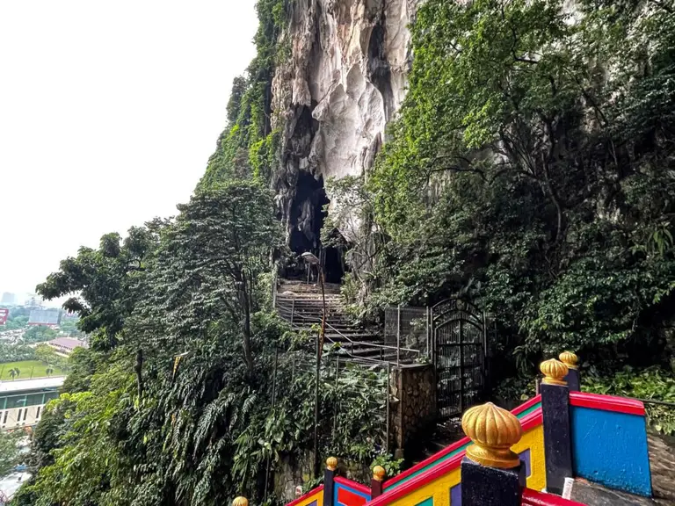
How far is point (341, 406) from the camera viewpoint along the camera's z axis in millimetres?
5059

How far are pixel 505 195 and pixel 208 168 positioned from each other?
69.5 feet

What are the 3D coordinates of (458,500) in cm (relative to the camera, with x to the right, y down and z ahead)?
(73, 149, 193)

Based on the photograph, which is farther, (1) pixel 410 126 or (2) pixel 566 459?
(1) pixel 410 126

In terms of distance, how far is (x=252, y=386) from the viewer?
22.6 ft

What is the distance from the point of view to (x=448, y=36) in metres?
6.28

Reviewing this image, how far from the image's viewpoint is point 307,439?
5215 mm

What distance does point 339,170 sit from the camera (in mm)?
15383

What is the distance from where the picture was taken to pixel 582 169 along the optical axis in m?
6.55

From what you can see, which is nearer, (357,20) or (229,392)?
(229,392)

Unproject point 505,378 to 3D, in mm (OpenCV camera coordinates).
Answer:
(3172, 2360, 6027)

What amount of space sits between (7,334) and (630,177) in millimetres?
102814

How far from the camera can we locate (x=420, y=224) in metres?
8.63

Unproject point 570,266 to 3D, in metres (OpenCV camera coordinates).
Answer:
(4.26, 0.25, 5.84)

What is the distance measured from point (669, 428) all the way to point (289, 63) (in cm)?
1842

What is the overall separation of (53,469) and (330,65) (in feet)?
57.0

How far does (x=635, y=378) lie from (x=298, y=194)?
1662cm

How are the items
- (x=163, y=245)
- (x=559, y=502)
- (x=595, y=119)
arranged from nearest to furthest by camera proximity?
1. (x=559, y=502)
2. (x=595, y=119)
3. (x=163, y=245)

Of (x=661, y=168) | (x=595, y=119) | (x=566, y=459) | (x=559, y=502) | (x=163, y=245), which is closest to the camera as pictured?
(x=559, y=502)

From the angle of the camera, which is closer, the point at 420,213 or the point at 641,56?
the point at 641,56

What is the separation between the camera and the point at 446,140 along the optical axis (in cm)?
761

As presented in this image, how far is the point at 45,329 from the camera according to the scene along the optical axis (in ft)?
253

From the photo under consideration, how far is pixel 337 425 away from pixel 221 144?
900 inches
